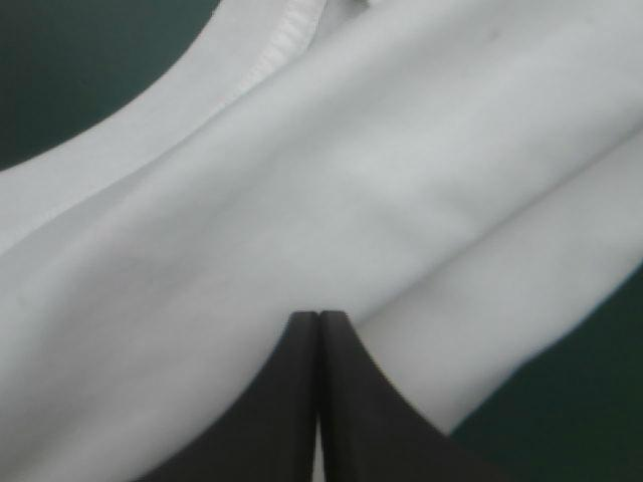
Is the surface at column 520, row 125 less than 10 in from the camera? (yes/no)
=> Yes
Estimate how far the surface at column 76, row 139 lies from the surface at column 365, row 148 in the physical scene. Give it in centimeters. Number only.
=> 8.1
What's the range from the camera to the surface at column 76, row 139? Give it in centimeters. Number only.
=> 14.1
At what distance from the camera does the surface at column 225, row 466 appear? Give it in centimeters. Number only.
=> 6.1
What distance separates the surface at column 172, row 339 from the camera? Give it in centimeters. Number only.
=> 13.4
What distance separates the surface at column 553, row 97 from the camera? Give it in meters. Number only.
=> 0.137
